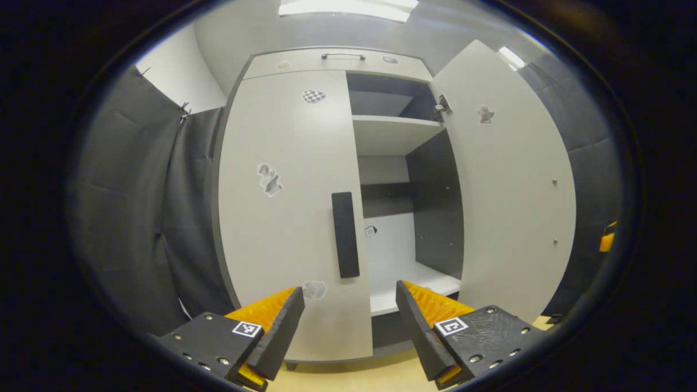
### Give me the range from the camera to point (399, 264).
Around 59.2 cm.

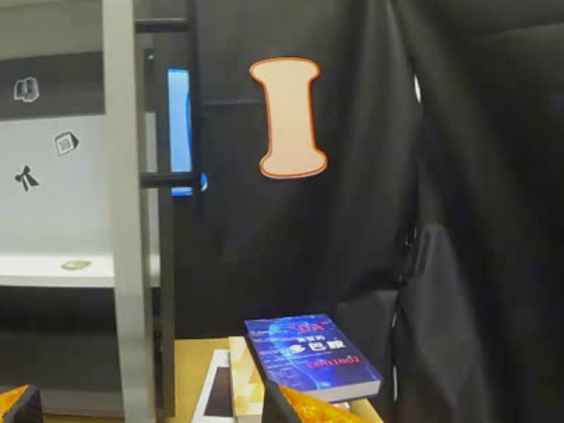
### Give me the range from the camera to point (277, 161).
Around 107.5 cm.

